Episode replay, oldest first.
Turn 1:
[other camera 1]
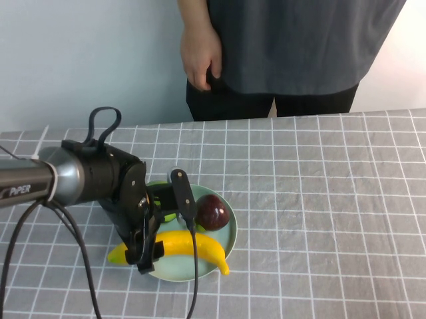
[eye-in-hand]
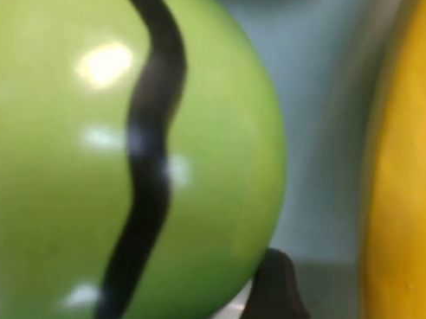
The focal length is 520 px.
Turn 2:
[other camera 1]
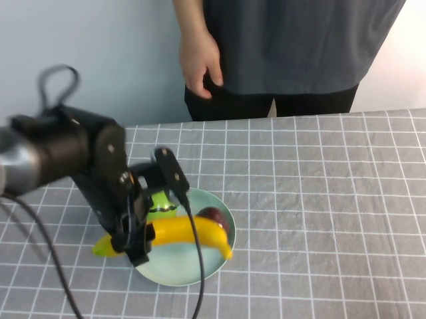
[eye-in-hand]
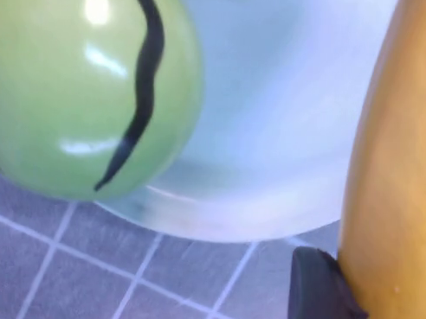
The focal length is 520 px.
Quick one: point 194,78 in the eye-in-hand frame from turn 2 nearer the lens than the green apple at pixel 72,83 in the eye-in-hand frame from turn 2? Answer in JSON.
{"value": false}
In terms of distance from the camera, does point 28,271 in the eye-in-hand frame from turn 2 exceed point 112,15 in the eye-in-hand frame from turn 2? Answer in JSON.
{"value": true}
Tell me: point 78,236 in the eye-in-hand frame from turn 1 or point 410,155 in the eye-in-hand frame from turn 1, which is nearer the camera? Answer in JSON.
{"value": "point 78,236 in the eye-in-hand frame from turn 1"}
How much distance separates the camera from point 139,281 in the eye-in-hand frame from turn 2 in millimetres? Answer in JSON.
{"value_mm": 236}
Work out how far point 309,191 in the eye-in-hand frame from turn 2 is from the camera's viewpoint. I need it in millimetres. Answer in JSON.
{"value_mm": 216}
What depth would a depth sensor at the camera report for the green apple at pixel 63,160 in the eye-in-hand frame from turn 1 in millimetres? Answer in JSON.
{"value_mm": 76}
